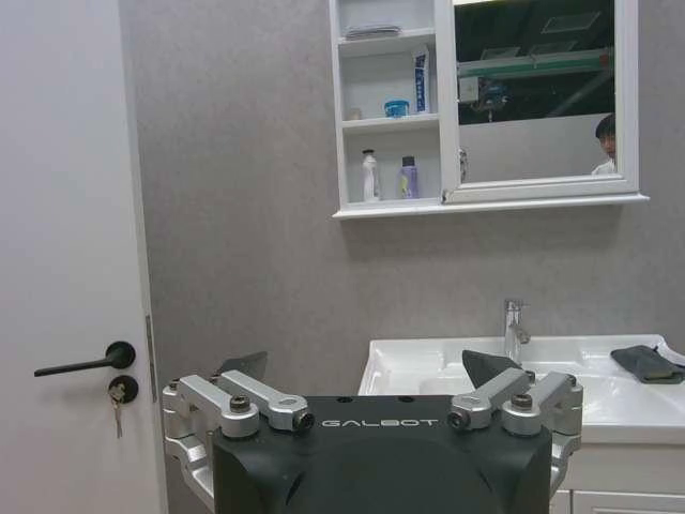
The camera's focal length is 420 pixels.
<question>what is distance of the purple bottle at 409,178 to the camera
Round it.</question>
<answer>11 inches</answer>
<question>Camera-to-white bottle at 371,177 range? Round it.</question>
<answer>12 inches</answer>
<question>Which object lies further away from the lens, the spot at 297,215 or the spot at 481,38?</question>
<answer>The spot at 297,215</answer>
<question>From where this photo was taken, how far away is the spot at 609,236? Round it.</question>
<answer>6 inches</answer>
<question>What is the distance between the camera and the spot at 330,329? Round it.</question>
<answer>12 inches</answer>
<question>distance camera the spot at 301,237
Round it.</question>
<answer>12 inches</answer>
<question>What's the camera's distance to the spot at 200,254? Round it.</question>
<answer>13 inches</answer>
<question>What is the distance between the camera and the spot at 380,269? Round it.</question>
<answer>12 inches</answer>
